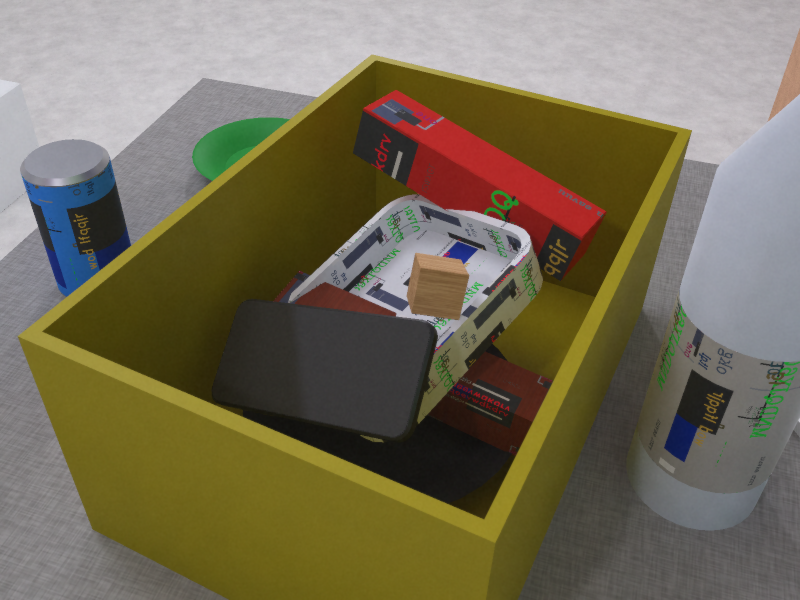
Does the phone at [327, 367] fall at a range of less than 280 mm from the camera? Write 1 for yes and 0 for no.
0

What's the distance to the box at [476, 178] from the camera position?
~554 mm.

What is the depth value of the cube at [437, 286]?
~491 mm.

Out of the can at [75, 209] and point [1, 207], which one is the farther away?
Point [1, 207].

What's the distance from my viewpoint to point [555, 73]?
~2808 mm.

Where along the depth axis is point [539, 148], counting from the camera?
~650 mm.

